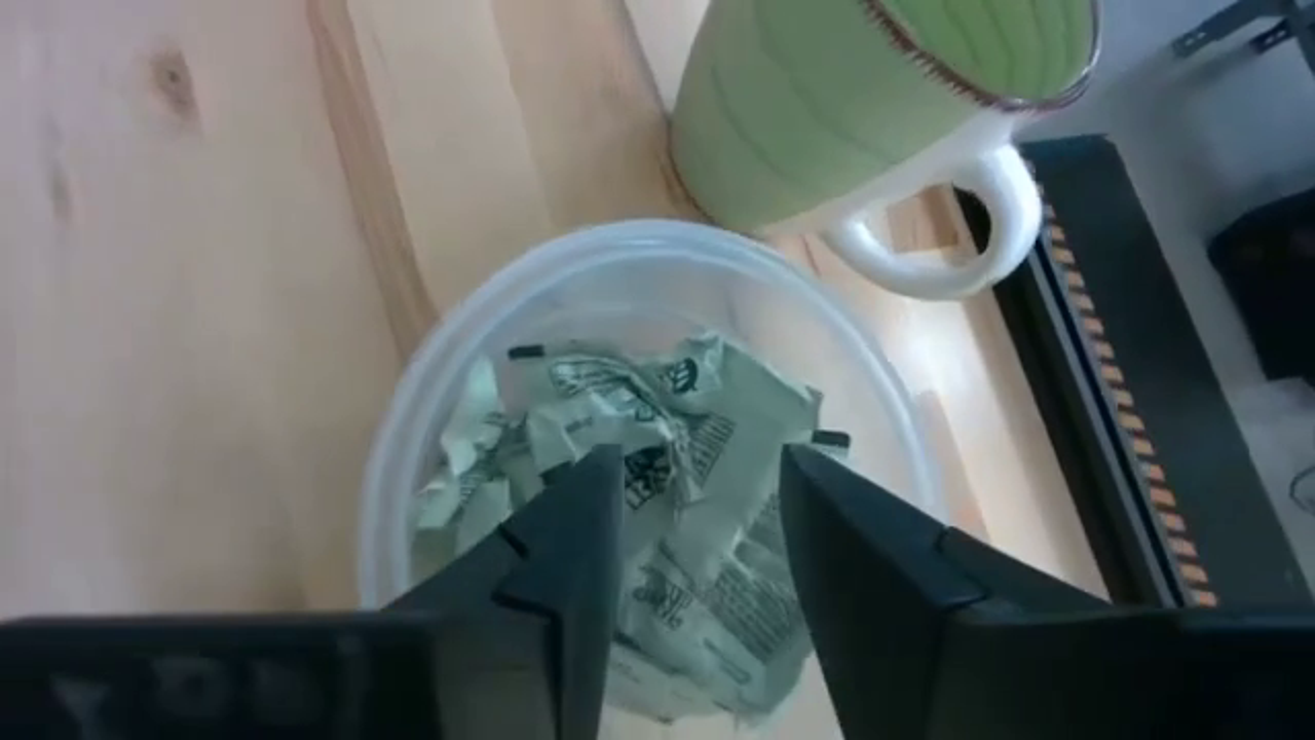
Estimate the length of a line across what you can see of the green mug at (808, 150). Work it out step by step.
True size ≈ 10.1 cm
Opposite edges: (672, 150), (1013, 150)
Size in pixels = 1013 - 672 = 341 px
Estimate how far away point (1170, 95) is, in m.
2.153
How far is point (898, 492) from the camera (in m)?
0.129
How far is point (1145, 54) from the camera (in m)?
2.156
